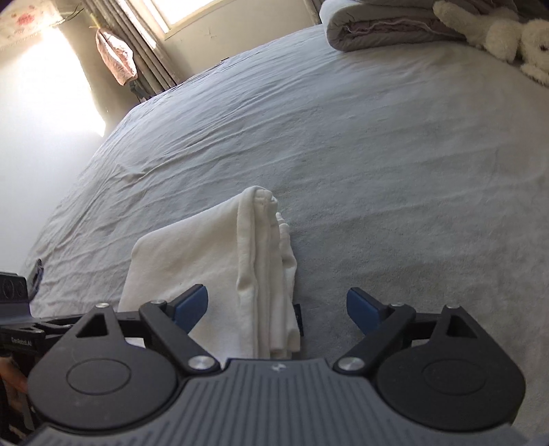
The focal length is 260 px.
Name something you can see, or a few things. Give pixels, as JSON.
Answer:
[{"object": "curtained window", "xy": [146, 46]}]

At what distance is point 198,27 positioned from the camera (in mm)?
1792

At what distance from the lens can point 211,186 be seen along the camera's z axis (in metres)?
0.346

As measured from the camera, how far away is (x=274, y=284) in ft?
0.503

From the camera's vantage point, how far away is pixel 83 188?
2.674ft

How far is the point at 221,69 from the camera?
1.056 meters

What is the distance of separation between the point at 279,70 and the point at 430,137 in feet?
1.753

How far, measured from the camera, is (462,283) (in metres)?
0.136

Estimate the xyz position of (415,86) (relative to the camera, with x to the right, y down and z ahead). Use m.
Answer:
(0.211, -0.215, 0.302)

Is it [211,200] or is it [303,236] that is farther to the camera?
[211,200]

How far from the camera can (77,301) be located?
32.7cm

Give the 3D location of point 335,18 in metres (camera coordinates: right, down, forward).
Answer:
(0.143, -0.508, 0.451)

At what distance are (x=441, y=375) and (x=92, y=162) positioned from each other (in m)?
1.478

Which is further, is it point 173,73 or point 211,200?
point 173,73

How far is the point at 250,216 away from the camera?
175mm

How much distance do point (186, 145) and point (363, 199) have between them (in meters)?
0.411

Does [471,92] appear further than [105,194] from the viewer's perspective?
No

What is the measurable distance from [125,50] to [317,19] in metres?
1.769
